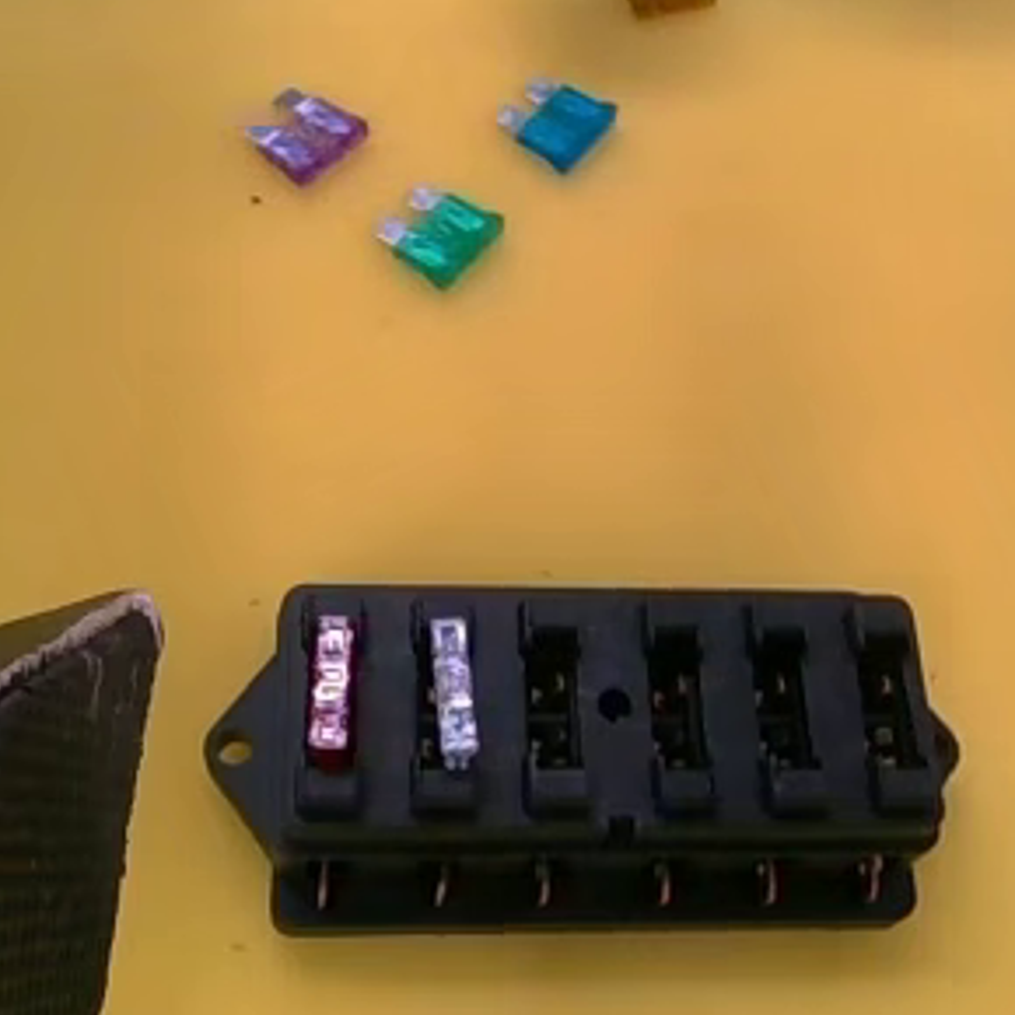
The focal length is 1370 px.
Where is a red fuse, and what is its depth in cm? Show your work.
Location: (330, 736)
Edges: (328, 768), (332, 617)
Apparent span = √((332 − 328)² + (768 − 617)²) = 151 px
Actual span ≈ 2.0 cm
Distance from the camera = focal length × actual span / apparent span = 1370 × 2.0 / 151 = 18.1 cm
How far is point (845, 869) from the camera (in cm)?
18.8
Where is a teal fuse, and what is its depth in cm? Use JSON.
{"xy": [453, 229], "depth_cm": 24.2}
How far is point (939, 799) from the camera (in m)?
0.178
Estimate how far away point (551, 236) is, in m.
0.247
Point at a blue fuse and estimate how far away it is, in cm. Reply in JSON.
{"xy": [568, 117], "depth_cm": 25.7}
